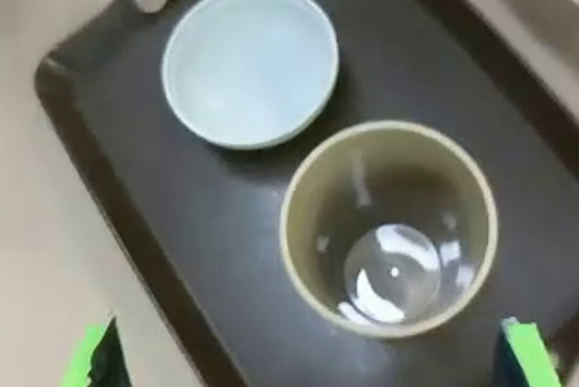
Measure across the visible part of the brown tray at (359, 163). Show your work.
Physical span ≈ 28.8 cm
Opposite edges: (171, 324), (502, 42)
Apparent span = sqrt((502 - 171)^2 + (324 - 42)^2) = 435 px
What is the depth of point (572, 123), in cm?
41.0
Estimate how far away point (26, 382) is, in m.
0.44
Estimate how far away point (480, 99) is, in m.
0.45
